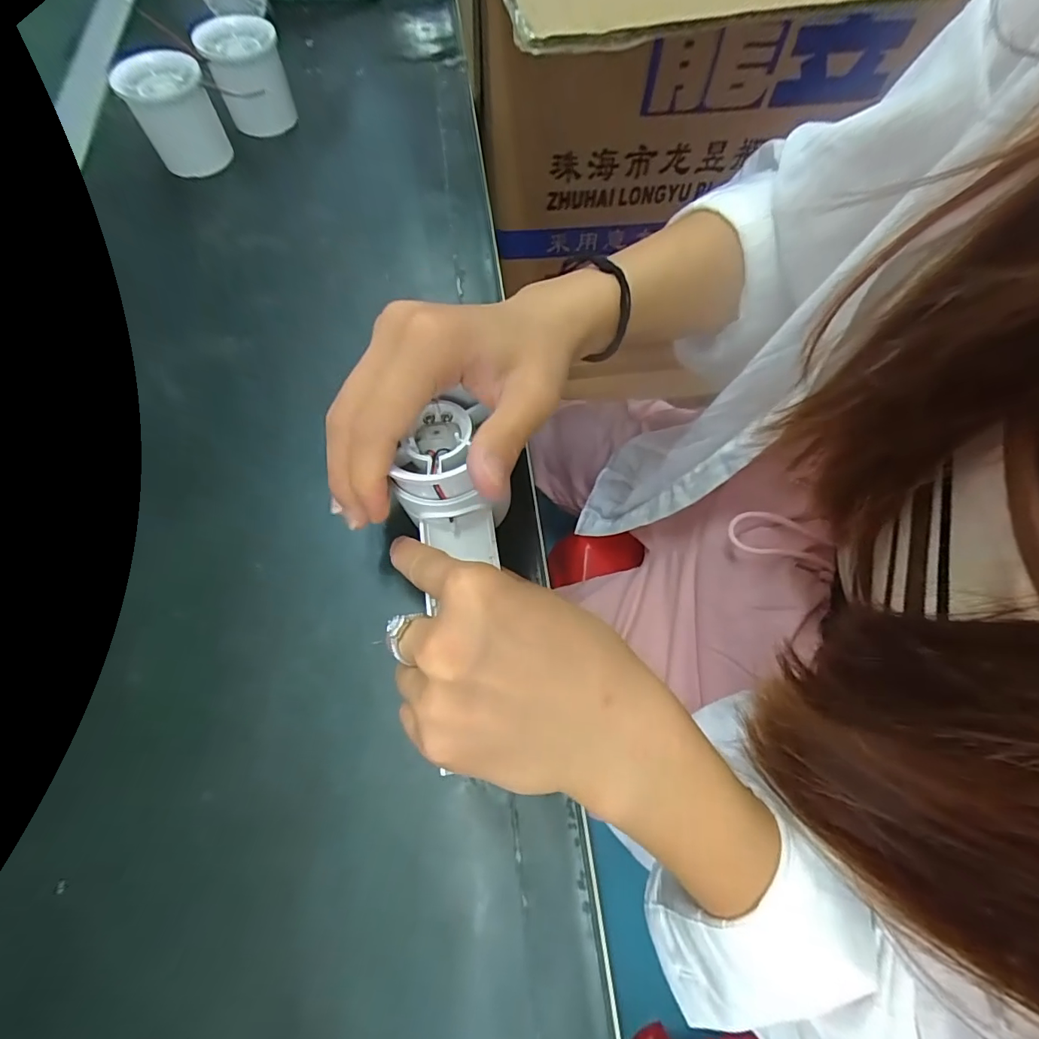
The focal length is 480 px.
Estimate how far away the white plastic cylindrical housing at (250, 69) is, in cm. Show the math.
Endpoints: (223, 15), (277, 136)
True size ≈ 10.0 cm
Size in pixels = √((277 - 223)² + (136 - 15)²) = 133 px
Depth = focal length · true size / size in pixels = 480 · 10.0 / 133 = 36.1 cm
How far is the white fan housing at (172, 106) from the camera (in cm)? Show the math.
Endpoints: (138, 53), (221, 172)
True size ≈ 10.4 cm
Size in pixels = √((221 - 138)² + (172 - 53)²) = 145 px
Depth = focal length · true size / size in pixels = 480 · 10.4 / 145 = 34.4 cm
